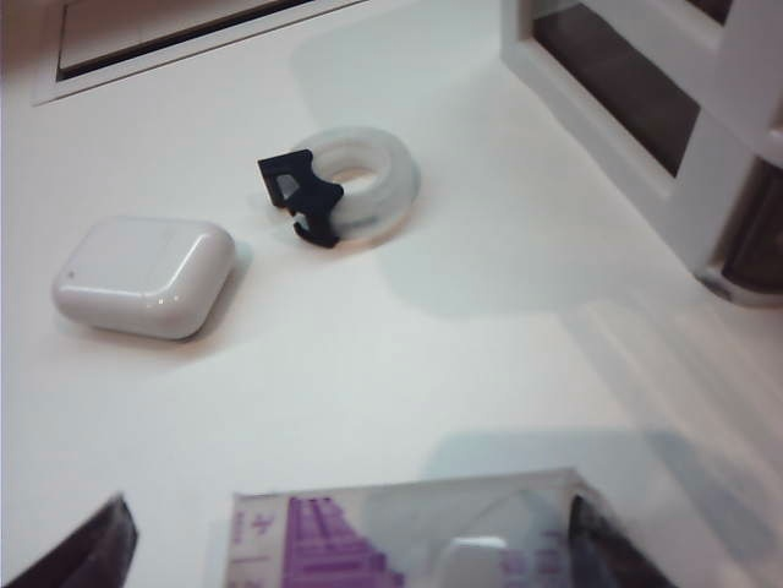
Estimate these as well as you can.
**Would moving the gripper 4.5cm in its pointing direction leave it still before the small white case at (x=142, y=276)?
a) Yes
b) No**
a

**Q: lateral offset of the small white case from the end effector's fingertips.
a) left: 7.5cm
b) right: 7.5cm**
a

